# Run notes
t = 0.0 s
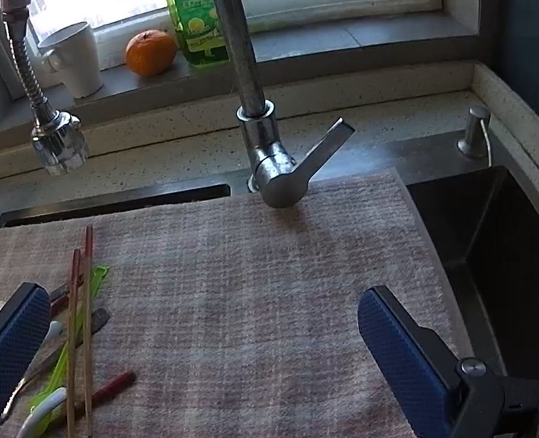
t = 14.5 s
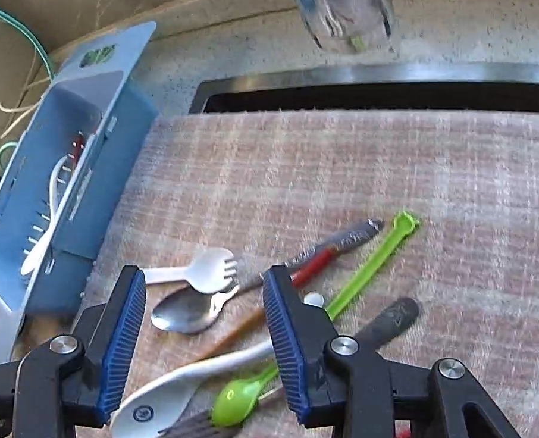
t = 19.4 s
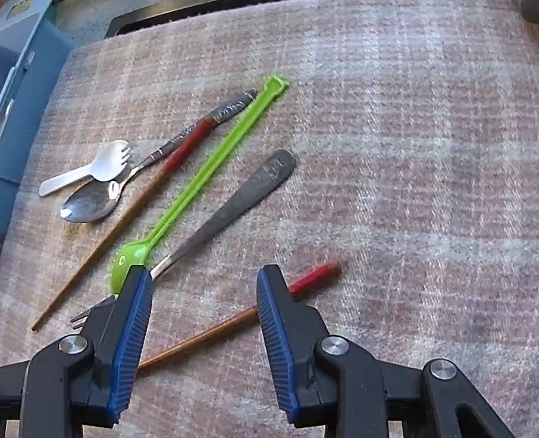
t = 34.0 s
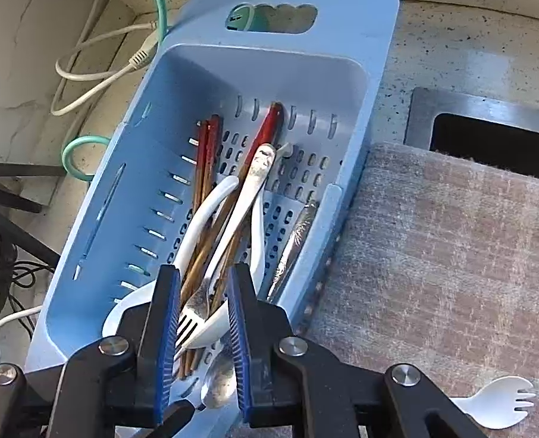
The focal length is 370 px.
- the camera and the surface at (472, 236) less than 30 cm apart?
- Yes.
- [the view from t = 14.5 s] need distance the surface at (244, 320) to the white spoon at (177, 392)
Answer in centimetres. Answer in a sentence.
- The real-world distance between the surface at (244, 320) and the white spoon at (177, 392) is approximately 6.9 cm.
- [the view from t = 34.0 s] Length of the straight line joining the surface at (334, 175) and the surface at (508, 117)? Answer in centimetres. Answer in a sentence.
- The real-world distance between the surface at (334, 175) and the surface at (508, 117) is approximately 14.6 cm.
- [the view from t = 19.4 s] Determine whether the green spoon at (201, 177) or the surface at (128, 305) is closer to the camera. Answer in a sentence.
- When the green spoon at (201, 177) and the surface at (128, 305) are compared by distance to the camera, the closer is the surface at (128, 305).
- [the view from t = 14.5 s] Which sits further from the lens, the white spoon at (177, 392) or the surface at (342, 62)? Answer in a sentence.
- Comparing how far the surface at (342, 62) and the white spoon at (177, 392) are from the camera, the farther is the surface at (342, 62).
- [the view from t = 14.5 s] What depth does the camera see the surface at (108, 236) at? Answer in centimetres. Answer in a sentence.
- The z-distance from the camera to the surface at (108, 236) is 31.1 cm.
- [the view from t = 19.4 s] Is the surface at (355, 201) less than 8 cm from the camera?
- No.
